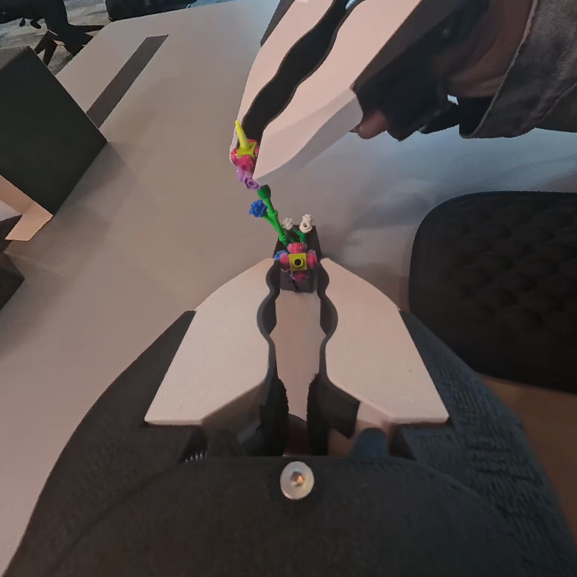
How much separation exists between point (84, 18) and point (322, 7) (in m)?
4.245

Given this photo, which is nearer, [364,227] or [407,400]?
[407,400]

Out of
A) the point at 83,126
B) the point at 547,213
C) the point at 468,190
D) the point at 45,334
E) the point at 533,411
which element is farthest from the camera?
the point at 83,126

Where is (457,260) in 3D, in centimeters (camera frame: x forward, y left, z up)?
(17.3, -10.5, 1.8)

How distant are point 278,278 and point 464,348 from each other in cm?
11.3

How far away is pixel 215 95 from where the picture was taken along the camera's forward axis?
0.362m

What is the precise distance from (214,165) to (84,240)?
147 millimetres

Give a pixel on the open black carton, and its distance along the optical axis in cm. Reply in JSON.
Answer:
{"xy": [21, 127], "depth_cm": 27.6}

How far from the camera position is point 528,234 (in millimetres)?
169

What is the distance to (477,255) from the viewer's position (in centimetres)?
17.1

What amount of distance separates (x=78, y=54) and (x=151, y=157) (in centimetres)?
40.8

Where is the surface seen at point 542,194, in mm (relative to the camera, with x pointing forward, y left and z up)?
(180, -166, 62)

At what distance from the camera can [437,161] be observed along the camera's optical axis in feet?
0.771

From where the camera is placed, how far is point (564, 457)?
135 mm

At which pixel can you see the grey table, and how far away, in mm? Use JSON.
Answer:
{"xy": [165, 237], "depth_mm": 265}

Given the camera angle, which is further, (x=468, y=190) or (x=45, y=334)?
(x=45, y=334)

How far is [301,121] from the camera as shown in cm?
11.6

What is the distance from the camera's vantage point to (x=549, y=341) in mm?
141

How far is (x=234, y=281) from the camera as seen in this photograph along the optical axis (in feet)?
0.362
